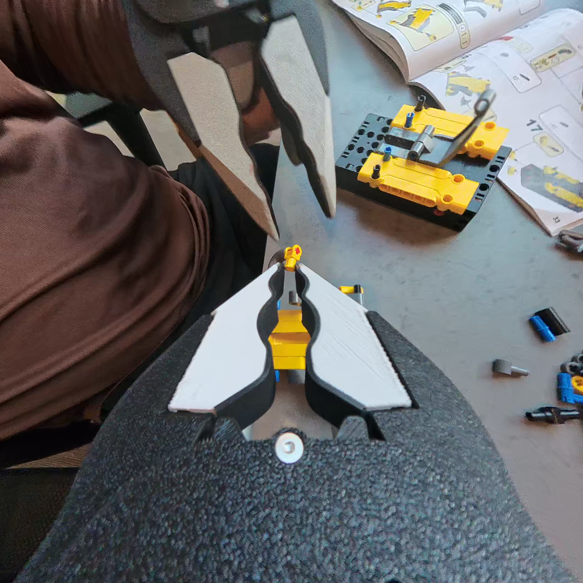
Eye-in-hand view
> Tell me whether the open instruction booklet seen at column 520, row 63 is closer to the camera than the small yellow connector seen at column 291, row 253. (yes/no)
No
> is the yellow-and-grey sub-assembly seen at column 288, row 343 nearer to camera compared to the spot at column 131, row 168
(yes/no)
Yes
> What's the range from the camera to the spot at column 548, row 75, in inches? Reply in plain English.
The estimated depth of the spot at column 548, row 75 from the camera is 7.6 in.
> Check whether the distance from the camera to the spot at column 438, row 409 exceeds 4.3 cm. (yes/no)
Yes
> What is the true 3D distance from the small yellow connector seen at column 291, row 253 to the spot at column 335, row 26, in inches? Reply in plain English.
In the real scene, the small yellow connector seen at column 291, row 253 and the spot at column 335, row 26 are separated by 12.2 in, point to point.
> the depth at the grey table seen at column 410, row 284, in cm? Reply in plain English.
The range from the camera to the grey table seen at column 410, row 284 is 17.7 cm.
